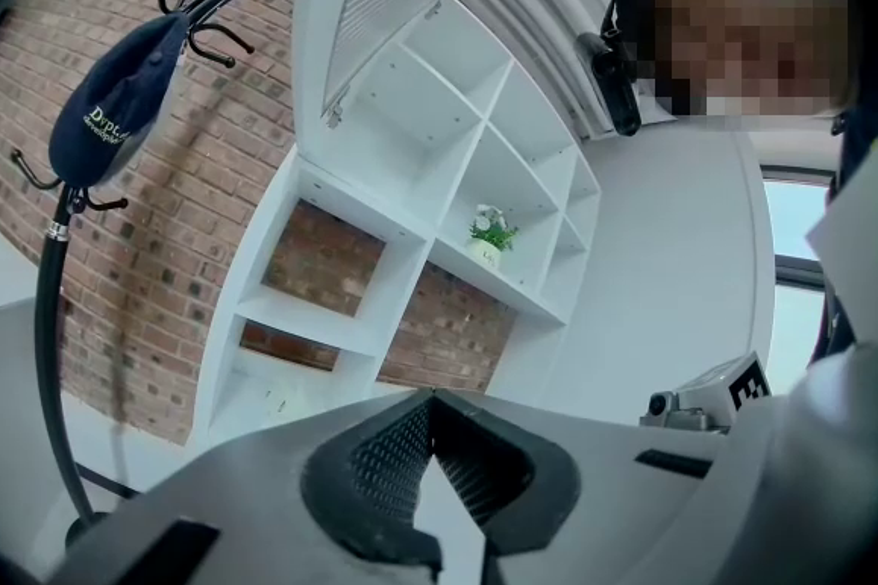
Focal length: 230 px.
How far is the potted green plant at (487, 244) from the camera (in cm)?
65.7
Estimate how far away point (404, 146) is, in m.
0.627
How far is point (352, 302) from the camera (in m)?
0.693
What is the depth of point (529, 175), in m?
0.602
